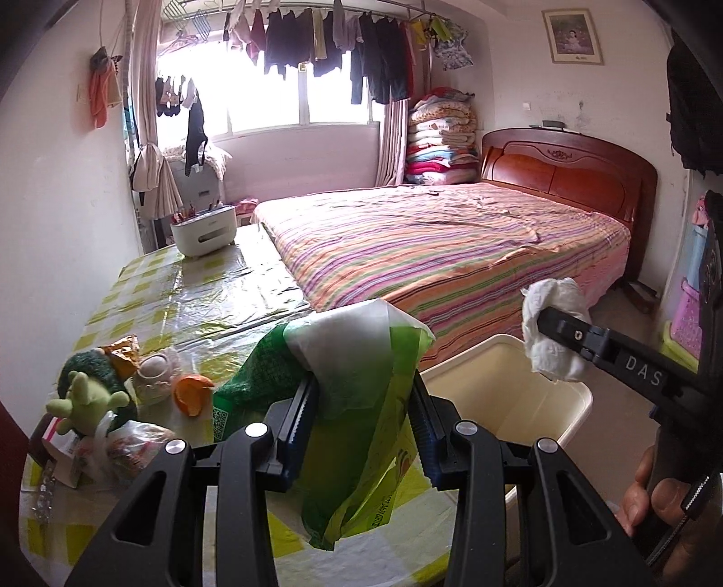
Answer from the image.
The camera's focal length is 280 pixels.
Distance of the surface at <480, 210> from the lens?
Around 109.8 cm

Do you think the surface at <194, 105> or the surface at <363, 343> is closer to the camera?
The surface at <363, 343>

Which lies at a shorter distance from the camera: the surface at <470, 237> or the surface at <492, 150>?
The surface at <470, 237>

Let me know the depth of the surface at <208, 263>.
Around 66.5 cm

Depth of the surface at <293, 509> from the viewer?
Around 8.8 cm

